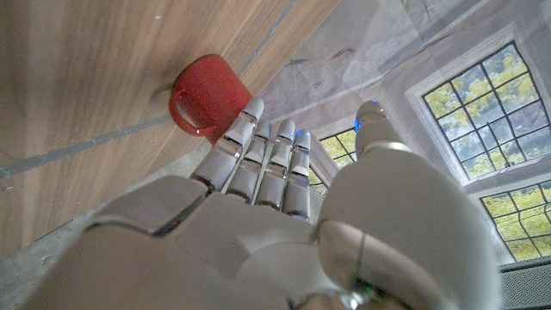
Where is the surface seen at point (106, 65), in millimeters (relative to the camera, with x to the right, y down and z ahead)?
(-123, -64, 137)

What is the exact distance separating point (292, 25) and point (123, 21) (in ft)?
0.95

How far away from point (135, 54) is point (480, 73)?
622mm

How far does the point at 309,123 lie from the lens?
1.960 feet

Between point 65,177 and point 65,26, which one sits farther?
point 65,177

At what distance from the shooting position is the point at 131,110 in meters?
0.20

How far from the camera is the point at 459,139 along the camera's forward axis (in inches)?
19.01

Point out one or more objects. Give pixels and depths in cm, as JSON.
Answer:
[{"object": "red cup", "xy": [205, 99], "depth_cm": 20.9}]

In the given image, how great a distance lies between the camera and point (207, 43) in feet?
0.66

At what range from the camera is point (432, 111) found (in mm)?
478

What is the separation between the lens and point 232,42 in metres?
0.24

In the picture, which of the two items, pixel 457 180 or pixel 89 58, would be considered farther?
pixel 457 180

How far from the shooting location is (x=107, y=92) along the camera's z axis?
0.16 meters

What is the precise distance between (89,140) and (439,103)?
650 mm

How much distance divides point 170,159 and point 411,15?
62.4 cm

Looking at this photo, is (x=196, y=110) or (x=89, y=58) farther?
(x=196, y=110)

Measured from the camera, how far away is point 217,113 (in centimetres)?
20.9

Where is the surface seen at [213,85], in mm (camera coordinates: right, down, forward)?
(-72, -77, 210)
